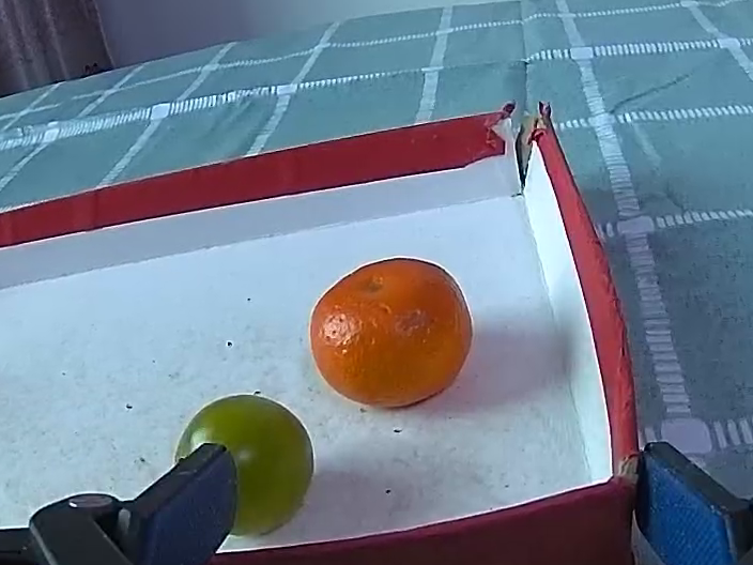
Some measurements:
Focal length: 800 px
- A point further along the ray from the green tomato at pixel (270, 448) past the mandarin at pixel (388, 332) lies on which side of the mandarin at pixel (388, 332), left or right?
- Right.
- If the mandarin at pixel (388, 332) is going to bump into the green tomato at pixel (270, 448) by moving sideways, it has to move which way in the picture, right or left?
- Left.
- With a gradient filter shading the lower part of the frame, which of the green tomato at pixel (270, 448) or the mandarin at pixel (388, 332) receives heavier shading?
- The green tomato.
